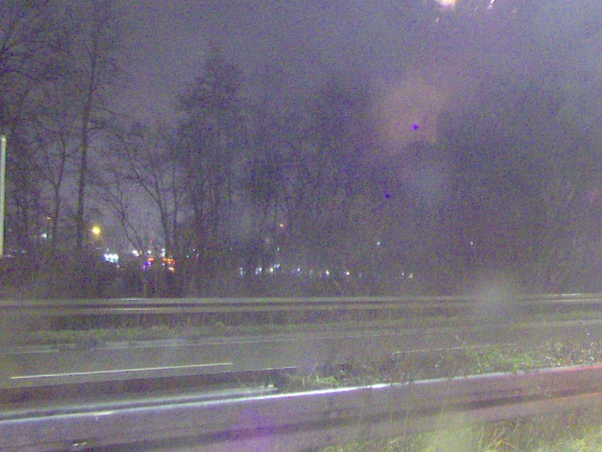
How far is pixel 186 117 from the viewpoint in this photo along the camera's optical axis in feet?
136

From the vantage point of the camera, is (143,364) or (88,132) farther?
(88,132)

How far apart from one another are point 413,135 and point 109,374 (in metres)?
47.2

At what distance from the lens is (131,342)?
13021mm

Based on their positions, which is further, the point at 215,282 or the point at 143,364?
the point at 215,282

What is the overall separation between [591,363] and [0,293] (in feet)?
39.2

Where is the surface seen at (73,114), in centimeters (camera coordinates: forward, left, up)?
(3887, 1287, 605)

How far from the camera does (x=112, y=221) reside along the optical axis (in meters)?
17.4

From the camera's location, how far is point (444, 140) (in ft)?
178

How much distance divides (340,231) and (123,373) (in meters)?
13.4

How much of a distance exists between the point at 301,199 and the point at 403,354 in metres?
19.5

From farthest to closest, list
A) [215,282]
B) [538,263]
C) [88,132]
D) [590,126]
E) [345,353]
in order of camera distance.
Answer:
[88,132] > [538,263] > [590,126] > [215,282] > [345,353]

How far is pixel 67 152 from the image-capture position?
3950 cm

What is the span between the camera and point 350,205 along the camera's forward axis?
71.9 feet

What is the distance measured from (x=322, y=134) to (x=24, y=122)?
16.0m

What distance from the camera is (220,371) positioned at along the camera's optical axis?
8.50 meters

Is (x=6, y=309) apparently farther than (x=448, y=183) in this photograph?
No

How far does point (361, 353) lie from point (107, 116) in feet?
117

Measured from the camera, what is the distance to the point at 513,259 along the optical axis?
23.7 m

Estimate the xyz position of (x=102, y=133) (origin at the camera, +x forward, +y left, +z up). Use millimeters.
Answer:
(38030, 11034, 4937)

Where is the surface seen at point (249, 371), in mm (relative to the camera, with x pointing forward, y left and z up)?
(8539, 667, -1831)

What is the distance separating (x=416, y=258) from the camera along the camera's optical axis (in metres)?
23.1

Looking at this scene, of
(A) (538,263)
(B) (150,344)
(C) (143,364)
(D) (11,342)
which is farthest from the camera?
(A) (538,263)
